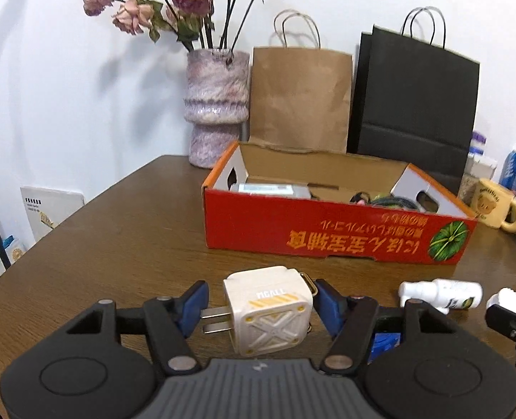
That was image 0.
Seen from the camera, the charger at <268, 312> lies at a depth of 12.1 cm.
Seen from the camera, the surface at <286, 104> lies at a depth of 50.7 cm.
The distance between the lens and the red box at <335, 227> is 26.3 cm.
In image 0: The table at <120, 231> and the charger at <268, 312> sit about 25.8 cm from each other.
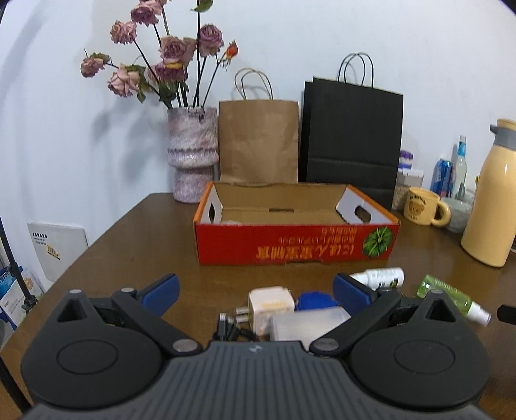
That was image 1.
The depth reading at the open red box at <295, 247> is 34.9 cm.
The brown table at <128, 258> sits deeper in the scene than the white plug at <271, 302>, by 12.5 cm.
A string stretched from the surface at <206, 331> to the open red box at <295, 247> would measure 17.8 cm.
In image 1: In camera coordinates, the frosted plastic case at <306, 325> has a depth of 20.1 cm.
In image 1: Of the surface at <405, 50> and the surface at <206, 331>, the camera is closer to the surface at <206, 331>.
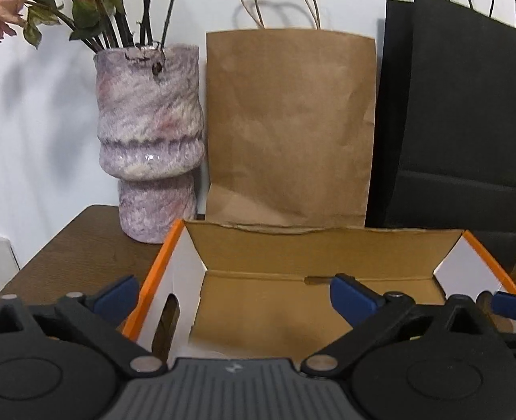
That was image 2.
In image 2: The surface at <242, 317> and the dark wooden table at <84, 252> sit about 22.5 cm from each other.
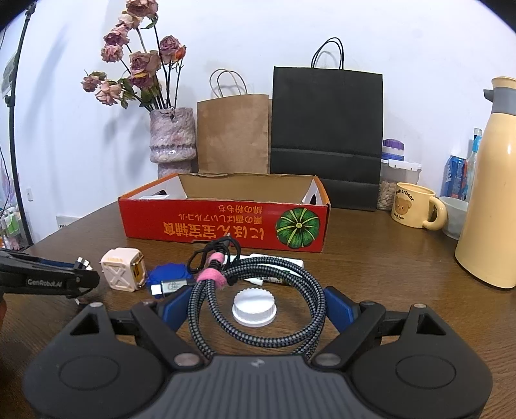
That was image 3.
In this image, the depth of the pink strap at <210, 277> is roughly 14.2 cm.
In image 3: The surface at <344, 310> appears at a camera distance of 10.3 cm.
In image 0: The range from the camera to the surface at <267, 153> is 46.4 cm.
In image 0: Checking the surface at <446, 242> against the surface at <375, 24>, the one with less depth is the surface at <446, 242>.
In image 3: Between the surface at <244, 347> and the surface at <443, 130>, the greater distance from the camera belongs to the surface at <443, 130>.
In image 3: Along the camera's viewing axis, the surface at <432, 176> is 54.8 cm out.
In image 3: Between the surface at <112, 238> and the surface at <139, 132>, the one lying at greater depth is the surface at <139, 132>.
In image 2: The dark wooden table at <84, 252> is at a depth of 34.1 cm.
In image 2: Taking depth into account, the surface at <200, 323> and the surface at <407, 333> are 21.4 cm apart.
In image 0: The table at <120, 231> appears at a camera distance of 30.6 cm.
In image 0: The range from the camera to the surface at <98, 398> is 3.9 cm.
